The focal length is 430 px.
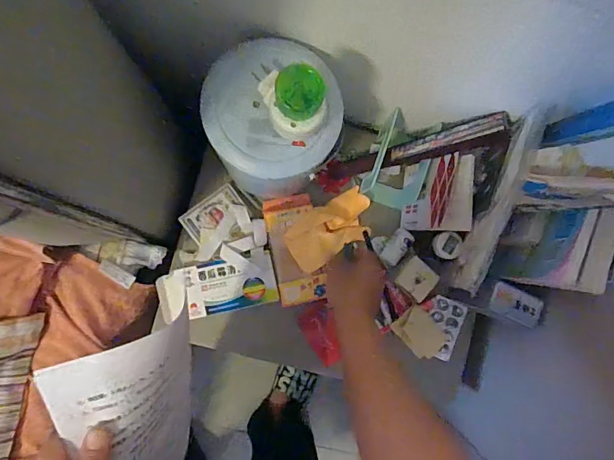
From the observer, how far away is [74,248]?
0.54 metres

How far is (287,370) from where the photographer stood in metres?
1.06

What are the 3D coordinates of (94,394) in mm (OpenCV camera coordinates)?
(-154, 120, 321)

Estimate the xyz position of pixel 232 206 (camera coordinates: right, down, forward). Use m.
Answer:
(-0.109, -0.034, 0.635)

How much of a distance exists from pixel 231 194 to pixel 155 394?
34.6 cm

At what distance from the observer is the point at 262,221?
0.64 meters

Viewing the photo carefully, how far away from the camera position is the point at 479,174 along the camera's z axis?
22.19 inches

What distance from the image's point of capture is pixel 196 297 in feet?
2.03

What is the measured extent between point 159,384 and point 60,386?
6.7 centimetres

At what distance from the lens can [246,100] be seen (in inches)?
17.69

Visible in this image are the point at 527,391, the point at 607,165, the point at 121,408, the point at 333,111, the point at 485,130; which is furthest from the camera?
the point at 527,391

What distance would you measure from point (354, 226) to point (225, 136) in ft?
0.91

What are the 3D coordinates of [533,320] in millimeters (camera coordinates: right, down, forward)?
(314, 126, 571)

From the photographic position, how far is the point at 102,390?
1.054 feet

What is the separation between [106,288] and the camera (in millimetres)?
562

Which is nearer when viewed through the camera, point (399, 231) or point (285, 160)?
point (285, 160)

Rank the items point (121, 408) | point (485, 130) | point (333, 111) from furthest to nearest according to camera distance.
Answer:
point (485, 130) > point (333, 111) > point (121, 408)

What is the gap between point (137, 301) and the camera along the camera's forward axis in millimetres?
596

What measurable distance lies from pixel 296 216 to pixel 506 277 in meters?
0.30

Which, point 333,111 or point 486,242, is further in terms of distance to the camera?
point 486,242

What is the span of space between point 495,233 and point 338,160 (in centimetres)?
26.1

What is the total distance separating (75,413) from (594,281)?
48.8 centimetres

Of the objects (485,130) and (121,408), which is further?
(485,130)
